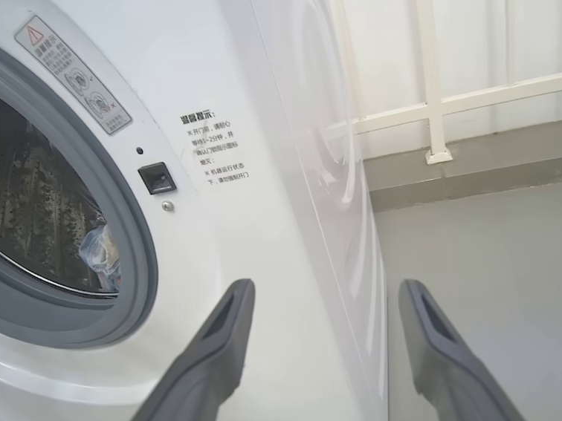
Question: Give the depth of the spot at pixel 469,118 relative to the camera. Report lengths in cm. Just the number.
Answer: 98.3

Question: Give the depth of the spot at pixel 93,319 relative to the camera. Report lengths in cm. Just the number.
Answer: 40.2

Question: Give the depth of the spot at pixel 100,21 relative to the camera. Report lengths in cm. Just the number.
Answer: 21.0

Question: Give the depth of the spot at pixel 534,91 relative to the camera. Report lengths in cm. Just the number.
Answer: 84.3

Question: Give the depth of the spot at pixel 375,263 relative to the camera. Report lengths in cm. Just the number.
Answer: 59.6

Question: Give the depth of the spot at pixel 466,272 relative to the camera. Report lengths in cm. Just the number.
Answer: 69.3

